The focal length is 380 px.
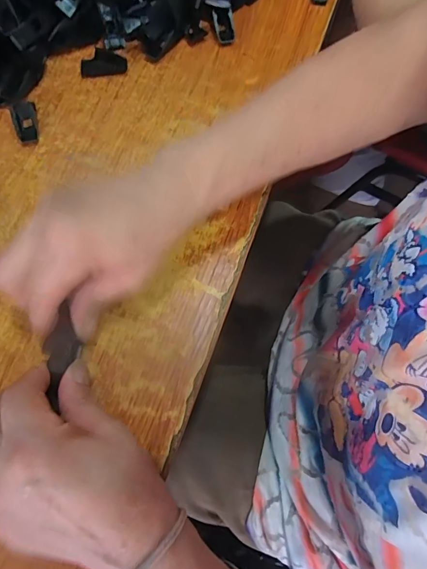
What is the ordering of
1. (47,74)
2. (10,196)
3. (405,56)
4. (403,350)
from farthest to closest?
(47,74) → (10,196) → (405,56) → (403,350)

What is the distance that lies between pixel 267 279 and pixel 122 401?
257mm

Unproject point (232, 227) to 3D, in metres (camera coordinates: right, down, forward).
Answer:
(0.015, -0.045, 0.306)

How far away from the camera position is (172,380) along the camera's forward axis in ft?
0.86

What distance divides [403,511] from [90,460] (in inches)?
6.41

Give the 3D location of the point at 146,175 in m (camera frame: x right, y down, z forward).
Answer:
(-0.042, -0.067, 0.237)

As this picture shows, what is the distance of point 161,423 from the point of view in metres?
0.26

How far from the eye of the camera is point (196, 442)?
1.222ft

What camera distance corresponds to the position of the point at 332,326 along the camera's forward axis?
338 mm

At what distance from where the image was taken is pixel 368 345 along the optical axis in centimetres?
24.6

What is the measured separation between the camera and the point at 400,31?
10.16 inches

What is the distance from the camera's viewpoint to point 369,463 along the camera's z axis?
22.4 cm

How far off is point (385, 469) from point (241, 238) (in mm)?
183

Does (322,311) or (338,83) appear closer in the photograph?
(338,83)

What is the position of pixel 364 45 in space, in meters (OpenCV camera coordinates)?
(0.102, -0.162, 0.263)

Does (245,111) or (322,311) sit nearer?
(245,111)

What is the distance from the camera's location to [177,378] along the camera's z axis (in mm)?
263

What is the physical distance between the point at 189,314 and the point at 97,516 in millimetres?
139

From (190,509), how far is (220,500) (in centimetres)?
4.9

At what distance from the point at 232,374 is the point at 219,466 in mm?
127

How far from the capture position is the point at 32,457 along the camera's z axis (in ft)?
0.59

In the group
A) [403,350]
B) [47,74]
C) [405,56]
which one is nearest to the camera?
[403,350]

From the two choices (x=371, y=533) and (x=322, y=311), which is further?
(x=322, y=311)
